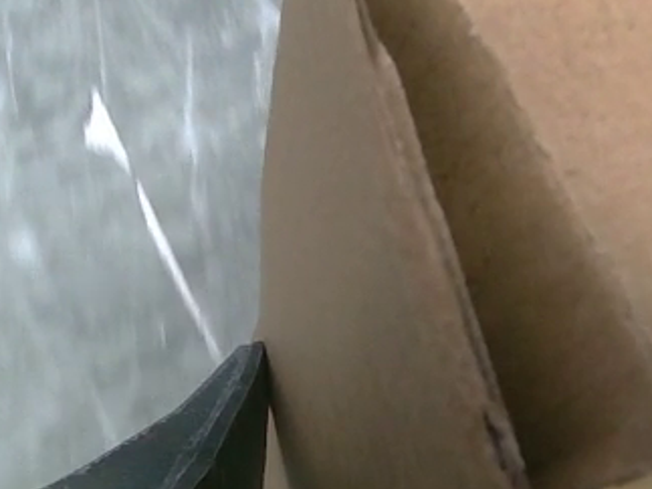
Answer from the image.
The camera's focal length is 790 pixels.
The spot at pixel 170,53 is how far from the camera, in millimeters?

282

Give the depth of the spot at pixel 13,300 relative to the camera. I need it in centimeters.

21.9

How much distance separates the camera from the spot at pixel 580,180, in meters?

0.060

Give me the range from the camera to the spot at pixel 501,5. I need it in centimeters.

6.8

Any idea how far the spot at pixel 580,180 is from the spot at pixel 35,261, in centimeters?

19.6

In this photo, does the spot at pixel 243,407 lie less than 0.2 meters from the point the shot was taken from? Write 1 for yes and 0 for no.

1

